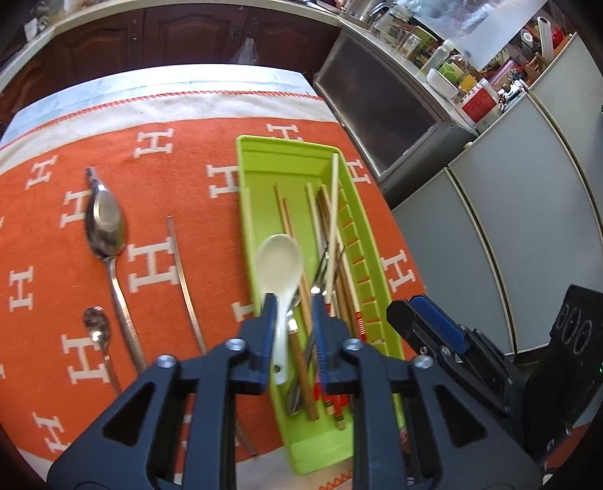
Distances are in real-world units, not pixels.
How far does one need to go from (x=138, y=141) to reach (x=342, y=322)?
0.930ft

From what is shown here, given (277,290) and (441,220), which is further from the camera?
(441,220)

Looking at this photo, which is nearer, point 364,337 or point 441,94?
point 364,337

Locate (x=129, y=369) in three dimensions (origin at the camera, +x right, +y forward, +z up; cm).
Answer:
(-13.4, 12.9, -10.7)

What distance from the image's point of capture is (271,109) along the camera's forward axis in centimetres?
31.7

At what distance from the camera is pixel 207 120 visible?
263 millimetres

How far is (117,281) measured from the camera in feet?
0.503

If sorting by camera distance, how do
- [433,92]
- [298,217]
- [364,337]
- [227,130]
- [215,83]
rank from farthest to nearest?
[433,92] > [215,83] > [227,130] > [298,217] > [364,337]

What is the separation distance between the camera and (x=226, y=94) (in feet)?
0.981

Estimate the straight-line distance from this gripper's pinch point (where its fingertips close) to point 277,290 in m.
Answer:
0.062

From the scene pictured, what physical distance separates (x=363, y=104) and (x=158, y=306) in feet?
2.685

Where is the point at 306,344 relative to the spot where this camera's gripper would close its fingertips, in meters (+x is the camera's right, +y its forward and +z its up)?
(0.010, 0.056, -0.059)

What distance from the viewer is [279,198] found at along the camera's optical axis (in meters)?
0.244

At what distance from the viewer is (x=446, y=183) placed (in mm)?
520

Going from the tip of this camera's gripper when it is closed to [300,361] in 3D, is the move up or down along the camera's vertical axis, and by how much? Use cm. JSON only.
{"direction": "down", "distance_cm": 6.8}

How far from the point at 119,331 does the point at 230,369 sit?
14.7cm

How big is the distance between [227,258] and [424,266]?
622mm

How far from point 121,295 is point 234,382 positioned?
0.153 meters

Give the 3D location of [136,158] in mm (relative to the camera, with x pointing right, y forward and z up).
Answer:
(-178, 206, 89)

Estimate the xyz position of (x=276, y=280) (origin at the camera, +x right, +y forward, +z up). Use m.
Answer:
(-0.015, 0.192, -0.036)

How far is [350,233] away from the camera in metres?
0.236

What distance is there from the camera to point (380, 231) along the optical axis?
28.5cm

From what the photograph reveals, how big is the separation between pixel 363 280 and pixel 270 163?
0.157 metres

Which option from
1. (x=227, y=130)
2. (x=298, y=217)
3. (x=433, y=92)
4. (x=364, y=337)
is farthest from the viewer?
(x=433, y=92)

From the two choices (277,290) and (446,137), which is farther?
(446,137)

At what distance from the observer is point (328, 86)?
2.655ft

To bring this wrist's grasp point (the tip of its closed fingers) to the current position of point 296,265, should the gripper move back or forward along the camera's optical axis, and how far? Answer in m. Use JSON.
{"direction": "forward", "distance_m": 0.066}
